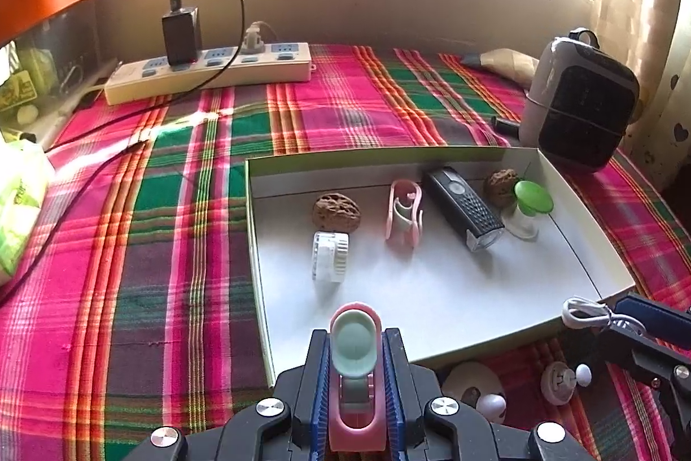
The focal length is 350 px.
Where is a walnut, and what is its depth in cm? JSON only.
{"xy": [336, 212], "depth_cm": 20.4}
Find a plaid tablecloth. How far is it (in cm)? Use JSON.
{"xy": [140, 262], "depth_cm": 19.4}
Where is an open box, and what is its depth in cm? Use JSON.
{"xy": [264, 319], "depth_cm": 15.2}
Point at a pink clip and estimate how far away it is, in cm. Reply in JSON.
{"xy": [355, 409], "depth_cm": 9.9}
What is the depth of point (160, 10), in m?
0.387
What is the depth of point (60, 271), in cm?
18.0
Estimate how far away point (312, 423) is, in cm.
7.4
